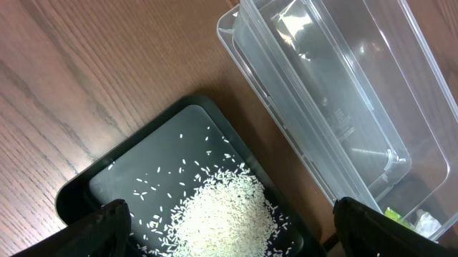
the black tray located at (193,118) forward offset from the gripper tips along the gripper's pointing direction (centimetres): 19
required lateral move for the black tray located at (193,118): left
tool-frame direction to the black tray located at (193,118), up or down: down
